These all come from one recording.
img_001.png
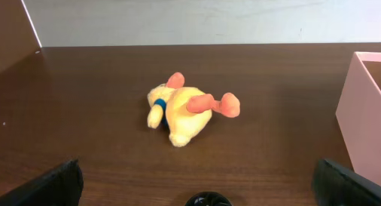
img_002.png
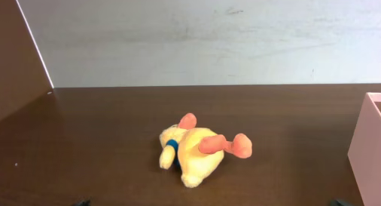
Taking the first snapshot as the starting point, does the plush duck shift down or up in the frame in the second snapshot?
down
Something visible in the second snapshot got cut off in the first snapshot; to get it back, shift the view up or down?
up
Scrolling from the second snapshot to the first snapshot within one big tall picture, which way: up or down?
down
